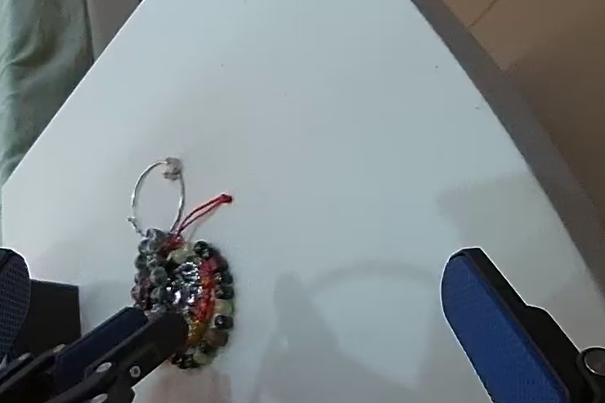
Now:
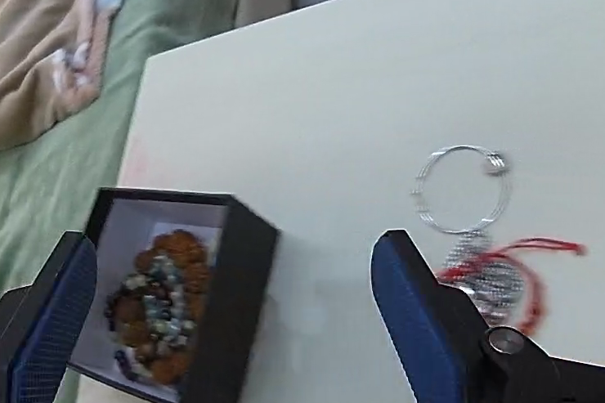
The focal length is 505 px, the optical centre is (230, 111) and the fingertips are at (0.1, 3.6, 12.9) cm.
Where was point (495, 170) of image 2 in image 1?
[171, 173]
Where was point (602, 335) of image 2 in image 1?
[266, 272]
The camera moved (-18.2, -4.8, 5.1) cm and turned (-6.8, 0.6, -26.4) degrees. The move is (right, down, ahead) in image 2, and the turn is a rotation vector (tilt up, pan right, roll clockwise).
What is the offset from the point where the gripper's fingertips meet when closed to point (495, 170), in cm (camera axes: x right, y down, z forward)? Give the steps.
In image 1: (171, 173)
Lens distortion: too large to triangulate
Depth ≈ 24.4 cm
Right of the camera ≈ 14.2 cm
Down from the camera ≈ 3.2 cm
Offset = (right, down, depth) - fingertips = (14.2, 3.2, 24.4) - (0.1, 3.6, 12.9) = (14.1, -0.4, 11.5) cm
Between the fingers? no
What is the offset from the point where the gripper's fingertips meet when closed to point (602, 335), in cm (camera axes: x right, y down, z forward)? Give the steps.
In image 1: (266, 272)
Lens distortion: too large to triangulate
Depth ≈ 16.8 cm
Right of the camera ≈ 17.1 cm
Down from the camera ≈ 10.3 cm
Offset = (right, down, depth) - fingertips = (17.1, 10.3, 16.8) - (0.1, 3.6, 12.9) = (17.0, 6.7, 3.9) cm
Between the fingers? no
